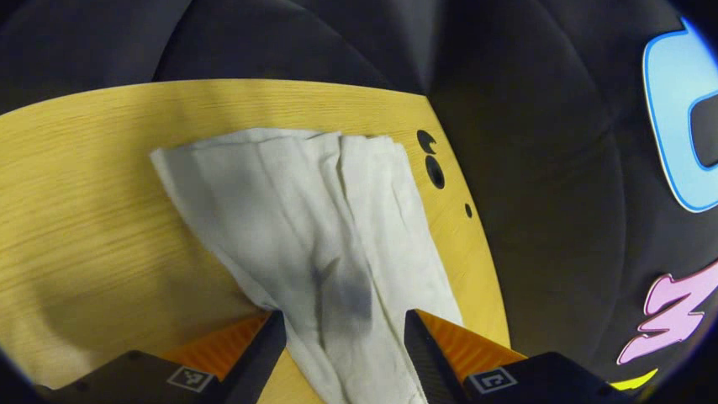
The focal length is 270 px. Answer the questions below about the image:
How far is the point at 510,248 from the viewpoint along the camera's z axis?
0.482 metres

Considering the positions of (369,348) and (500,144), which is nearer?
(369,348)

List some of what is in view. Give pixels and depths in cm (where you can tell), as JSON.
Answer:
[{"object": "yellow wood-grain table", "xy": [60, 225]}, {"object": "trousers", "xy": [320, 240], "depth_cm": 17.4}]

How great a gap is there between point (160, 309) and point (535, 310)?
2.152ft

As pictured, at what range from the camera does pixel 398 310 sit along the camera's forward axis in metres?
0.217

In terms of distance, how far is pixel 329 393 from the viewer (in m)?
0.135

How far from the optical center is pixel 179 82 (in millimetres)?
126

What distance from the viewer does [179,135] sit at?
0.124m

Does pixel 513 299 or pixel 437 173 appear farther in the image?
pixel 513 299

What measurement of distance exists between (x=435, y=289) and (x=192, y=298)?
251 millimetres

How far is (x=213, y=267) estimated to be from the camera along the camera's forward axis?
0.121 m

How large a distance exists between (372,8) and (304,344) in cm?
53.8

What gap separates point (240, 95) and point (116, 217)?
0.125 meters

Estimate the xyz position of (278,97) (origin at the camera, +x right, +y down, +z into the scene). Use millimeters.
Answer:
(-63, -94, 192)

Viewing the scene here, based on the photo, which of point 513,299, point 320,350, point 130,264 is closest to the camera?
point 130,264

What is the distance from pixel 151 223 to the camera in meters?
0.101

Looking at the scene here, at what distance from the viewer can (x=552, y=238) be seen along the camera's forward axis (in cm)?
39.3

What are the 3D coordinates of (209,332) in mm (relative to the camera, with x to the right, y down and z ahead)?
(-74, 75, 106)
